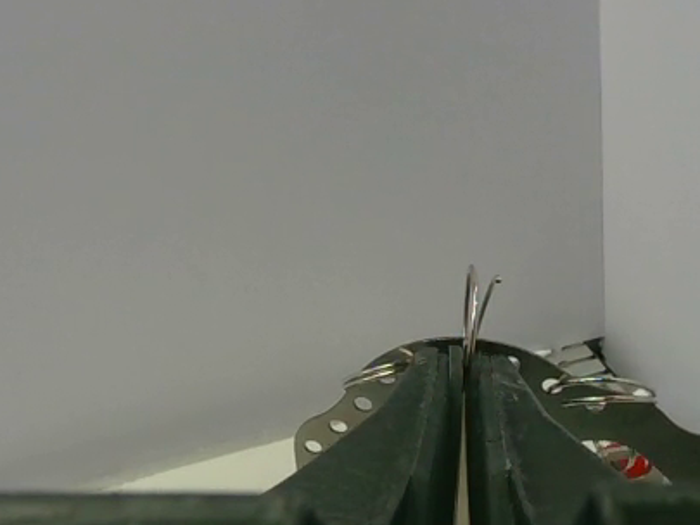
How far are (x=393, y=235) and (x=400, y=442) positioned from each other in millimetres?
591

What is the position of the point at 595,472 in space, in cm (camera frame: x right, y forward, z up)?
(2.8, 8.4, -2.4)

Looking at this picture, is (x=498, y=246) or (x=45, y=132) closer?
(x=45, y=132)

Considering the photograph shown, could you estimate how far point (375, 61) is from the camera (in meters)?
0.612

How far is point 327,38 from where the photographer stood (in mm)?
597

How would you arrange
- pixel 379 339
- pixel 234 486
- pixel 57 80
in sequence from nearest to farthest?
pixel 57 80 → pixel 234 486 → pixel 379 339

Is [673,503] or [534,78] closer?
[673,503]

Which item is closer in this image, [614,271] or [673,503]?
[673,503]

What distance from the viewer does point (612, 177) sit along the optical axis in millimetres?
679

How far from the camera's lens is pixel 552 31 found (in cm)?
62.6

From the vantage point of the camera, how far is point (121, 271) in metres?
0.655

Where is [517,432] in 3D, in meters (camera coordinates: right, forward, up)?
(0.023, 0.099, -0.023)

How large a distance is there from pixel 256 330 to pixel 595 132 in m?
0.362

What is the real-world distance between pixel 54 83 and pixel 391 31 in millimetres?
250

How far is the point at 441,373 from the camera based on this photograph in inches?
5.40

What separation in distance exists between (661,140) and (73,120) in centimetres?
45.2

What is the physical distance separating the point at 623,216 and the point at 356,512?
2.153ft

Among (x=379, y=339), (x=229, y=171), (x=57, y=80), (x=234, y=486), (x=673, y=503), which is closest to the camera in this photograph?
(x=673, y=503)

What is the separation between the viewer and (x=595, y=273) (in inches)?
29.43

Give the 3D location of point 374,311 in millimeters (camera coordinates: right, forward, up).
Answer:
(25, 717, -47)

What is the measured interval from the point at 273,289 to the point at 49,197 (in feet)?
0.624

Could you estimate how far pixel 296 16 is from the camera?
0.586 metres

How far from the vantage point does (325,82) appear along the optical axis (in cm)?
61.2
